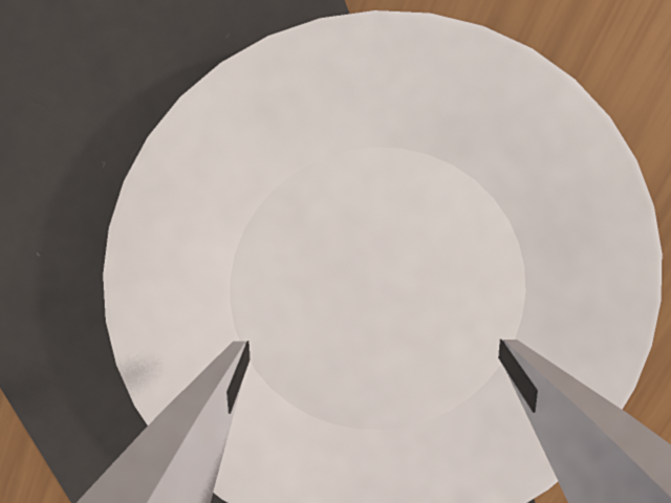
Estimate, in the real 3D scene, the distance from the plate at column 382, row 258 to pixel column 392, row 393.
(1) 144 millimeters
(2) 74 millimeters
(2)
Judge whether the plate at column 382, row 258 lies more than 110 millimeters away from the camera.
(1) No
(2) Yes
(2)
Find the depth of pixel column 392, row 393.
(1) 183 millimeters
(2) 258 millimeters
(2)
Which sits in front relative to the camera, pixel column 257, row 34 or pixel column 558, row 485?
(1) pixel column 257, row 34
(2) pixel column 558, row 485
(1)
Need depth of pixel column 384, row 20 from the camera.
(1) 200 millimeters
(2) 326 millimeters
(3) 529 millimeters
(1)
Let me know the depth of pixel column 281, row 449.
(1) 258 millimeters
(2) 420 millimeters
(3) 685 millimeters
(1)
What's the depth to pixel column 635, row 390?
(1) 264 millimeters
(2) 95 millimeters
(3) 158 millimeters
(1)
